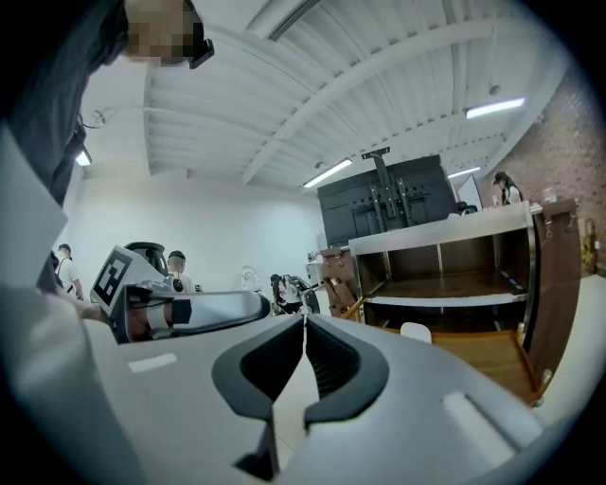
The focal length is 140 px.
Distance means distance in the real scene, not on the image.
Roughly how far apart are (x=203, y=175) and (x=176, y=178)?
18.39 inches

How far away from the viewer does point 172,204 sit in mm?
1731

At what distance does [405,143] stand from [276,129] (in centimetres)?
263.4

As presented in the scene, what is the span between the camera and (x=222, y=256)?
7.053 feet

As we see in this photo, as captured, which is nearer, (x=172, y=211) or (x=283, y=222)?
(x=172, y=211)

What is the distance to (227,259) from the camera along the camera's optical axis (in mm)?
2189

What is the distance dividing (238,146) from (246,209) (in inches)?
44.40

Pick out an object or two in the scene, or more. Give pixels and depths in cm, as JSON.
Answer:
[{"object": "slipper", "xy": [416, 331], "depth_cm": 41.8}]

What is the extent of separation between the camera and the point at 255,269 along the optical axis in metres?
2.47

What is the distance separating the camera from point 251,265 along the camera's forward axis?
243.3 centimetres

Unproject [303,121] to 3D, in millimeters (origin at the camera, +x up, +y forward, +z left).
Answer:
(1593, 1561, 9)

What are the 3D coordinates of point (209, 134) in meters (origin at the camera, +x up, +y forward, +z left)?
(1.526, 1.510, 1.329)

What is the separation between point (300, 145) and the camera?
2.28 meters

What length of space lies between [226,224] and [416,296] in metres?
2.60

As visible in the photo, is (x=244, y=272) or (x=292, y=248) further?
(x=292, y=248)

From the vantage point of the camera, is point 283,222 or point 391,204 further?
point 283,222

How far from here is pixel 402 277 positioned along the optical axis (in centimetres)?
85.2

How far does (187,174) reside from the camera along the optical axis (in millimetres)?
1932
